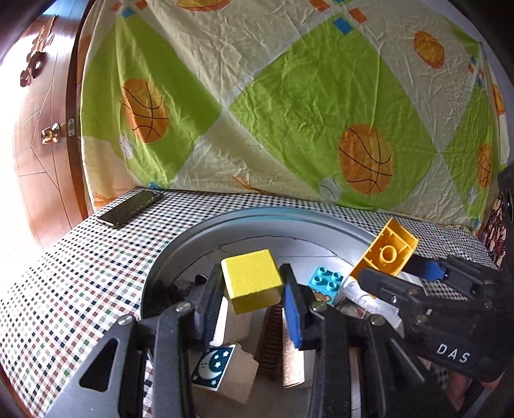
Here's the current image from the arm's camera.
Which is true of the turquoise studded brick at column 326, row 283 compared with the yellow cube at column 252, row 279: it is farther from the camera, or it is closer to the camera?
farther
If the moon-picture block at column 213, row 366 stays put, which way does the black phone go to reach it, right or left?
right
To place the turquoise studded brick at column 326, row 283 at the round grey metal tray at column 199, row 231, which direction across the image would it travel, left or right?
left
